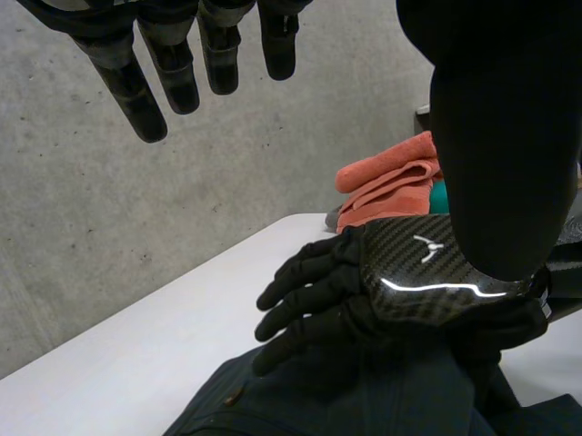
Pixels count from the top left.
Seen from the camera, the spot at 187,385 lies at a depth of 16.4 inches.
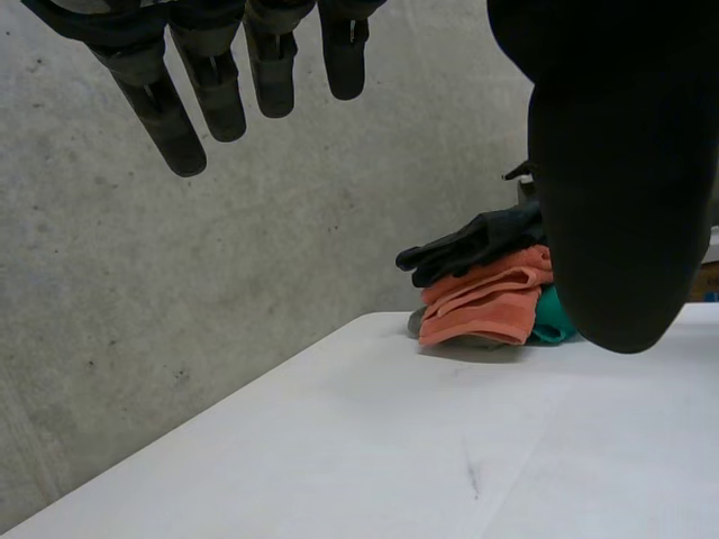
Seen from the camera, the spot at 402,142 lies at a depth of 45.5 inches.
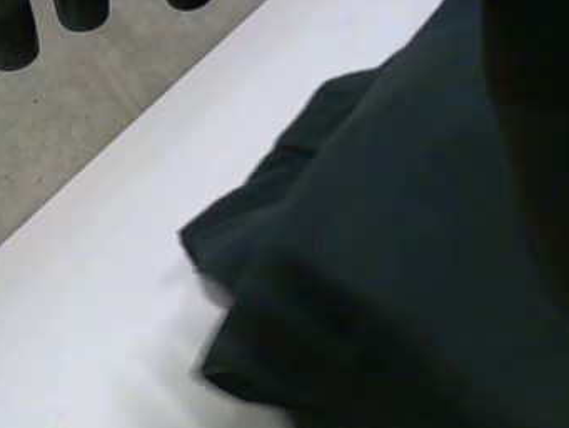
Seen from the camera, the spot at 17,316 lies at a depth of 18.8 inches.
